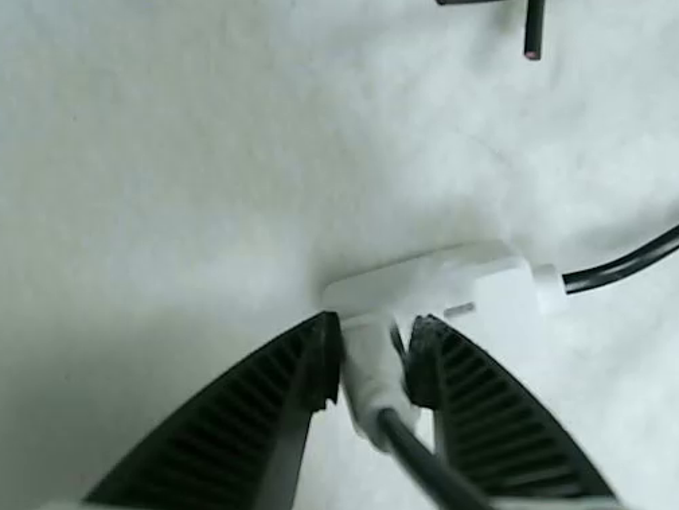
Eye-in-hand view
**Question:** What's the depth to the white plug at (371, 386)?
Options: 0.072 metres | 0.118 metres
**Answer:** 0.118 metres

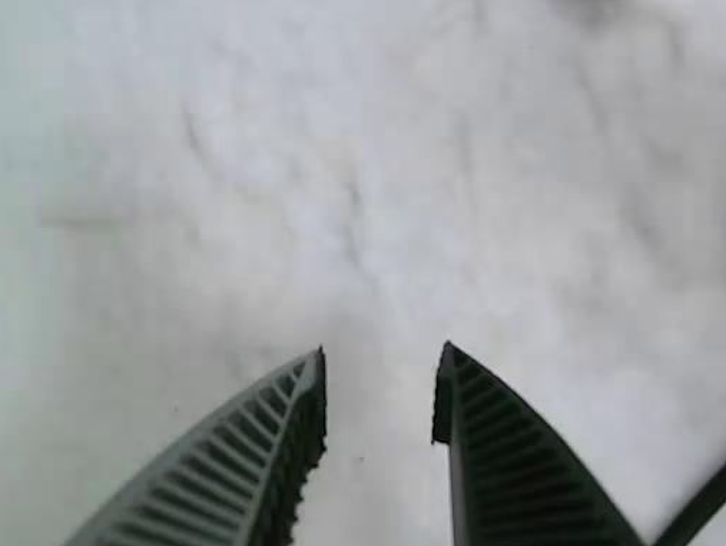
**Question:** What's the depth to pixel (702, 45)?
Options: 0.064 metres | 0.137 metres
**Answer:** 0.137 metres

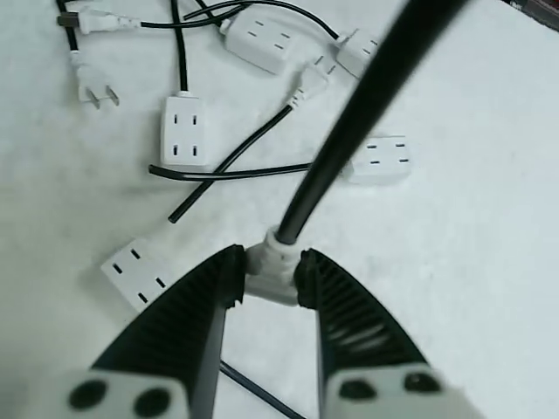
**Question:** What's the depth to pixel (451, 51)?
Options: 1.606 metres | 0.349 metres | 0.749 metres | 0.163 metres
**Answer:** 0.349 metres

